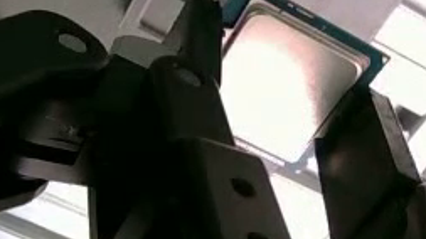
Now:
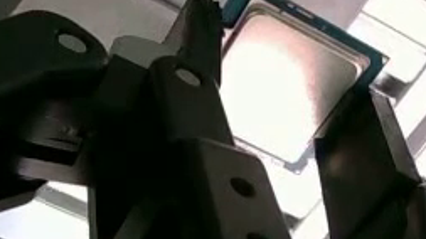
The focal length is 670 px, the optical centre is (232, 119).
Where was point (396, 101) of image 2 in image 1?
[410, 135]
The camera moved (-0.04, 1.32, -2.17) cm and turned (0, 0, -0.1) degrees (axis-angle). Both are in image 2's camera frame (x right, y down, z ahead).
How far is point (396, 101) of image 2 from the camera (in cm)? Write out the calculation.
In image 1: (410, 135)
Lens distortion: small
Without the rotation = (410, 135) rotated by (0, 0, 0.1) degrees = (410, 135)
Shift in y = 135 - 101 = 34 px
Pixels from centre = 135 - 119 = 16 px
Depth = (focal length × move down - pixels from centre × move ahead) / shift = (670 × 1.32 - 16 × (-2.17)) / 34 = (884.4 - (-34.72)) / 34 = 919.12 / 34 = 27.0 cm
